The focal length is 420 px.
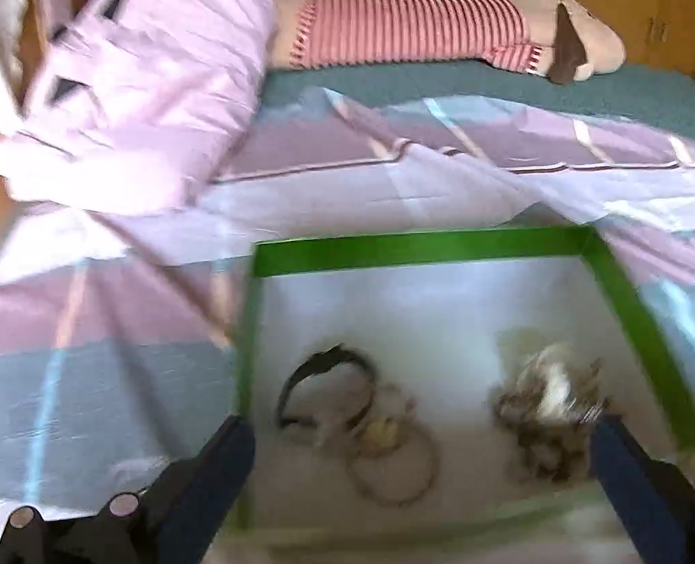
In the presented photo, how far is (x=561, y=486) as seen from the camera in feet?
0.748

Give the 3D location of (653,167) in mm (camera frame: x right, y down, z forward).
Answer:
(472, -190, 515)

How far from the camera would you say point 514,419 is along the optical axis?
0.263 m

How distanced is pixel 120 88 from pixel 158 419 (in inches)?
16.43

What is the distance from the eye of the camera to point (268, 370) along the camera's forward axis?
1.009 ft

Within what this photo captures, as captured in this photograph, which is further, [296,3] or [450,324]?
[296,3]

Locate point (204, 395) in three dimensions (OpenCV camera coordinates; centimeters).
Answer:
(-11.3, 8.5, 30.2)

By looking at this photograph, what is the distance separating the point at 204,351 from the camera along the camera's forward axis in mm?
331

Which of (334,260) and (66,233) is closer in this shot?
(334,260)

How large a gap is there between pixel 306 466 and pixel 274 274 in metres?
0.147

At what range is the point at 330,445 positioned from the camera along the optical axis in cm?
26.8

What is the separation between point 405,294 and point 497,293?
3.18 inches

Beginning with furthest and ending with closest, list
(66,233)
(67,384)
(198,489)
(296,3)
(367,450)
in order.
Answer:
(296,3), (66,233), (67,384), (367,450), (198,489)

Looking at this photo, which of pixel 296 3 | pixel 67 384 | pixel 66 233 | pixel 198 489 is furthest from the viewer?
pixel 296 3

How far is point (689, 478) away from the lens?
20.9cm

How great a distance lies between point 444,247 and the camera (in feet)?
1.036

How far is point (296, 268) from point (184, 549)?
262 mm

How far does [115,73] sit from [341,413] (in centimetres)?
49.6

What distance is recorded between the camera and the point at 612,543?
192 mm

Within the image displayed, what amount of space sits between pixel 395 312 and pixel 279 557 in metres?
0.211

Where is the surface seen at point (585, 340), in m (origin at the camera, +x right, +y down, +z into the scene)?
(0.197, 0.048, 0.306)

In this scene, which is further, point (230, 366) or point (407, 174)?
point (407, 174)

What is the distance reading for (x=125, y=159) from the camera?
16.63 inches
